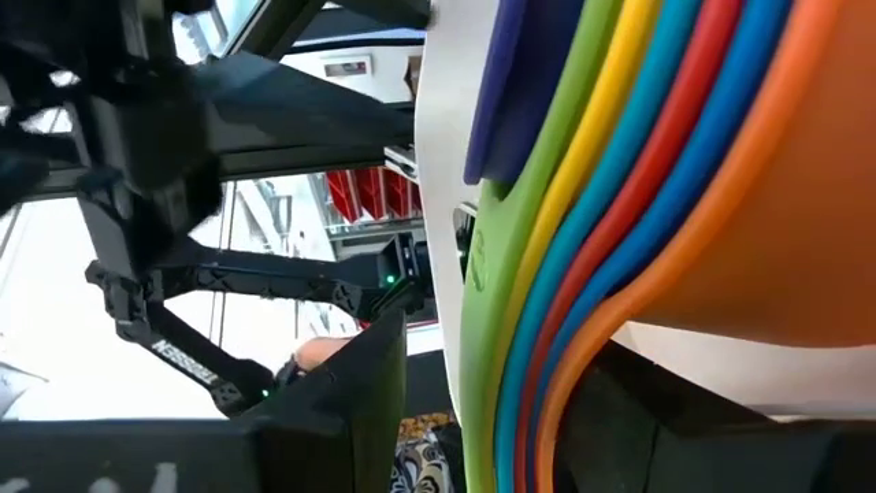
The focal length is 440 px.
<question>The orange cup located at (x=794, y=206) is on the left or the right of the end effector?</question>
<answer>Right!</answer>
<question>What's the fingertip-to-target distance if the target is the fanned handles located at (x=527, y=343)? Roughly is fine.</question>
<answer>Estimated at 1 inch.</answer>
